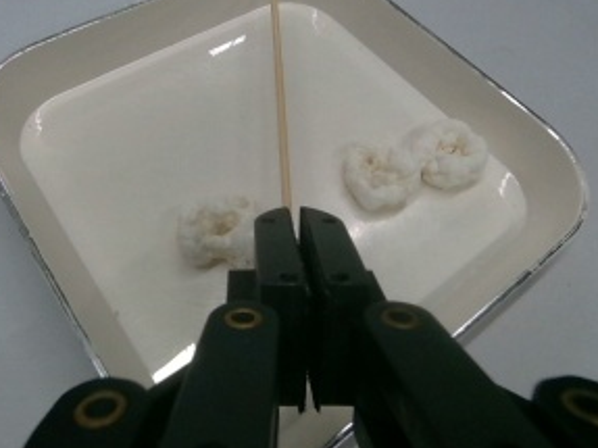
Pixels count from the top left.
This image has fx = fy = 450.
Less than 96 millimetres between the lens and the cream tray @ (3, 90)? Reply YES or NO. NO
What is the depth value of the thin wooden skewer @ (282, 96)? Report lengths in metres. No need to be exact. 0.17 metres
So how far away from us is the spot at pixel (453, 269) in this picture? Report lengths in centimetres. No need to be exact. 14 centimetres
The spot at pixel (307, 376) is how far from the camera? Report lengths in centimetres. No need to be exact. 8 centimetres
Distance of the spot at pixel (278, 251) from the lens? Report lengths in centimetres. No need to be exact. 9 centimetres
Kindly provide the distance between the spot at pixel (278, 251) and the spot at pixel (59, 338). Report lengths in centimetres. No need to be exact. 7 centimetres
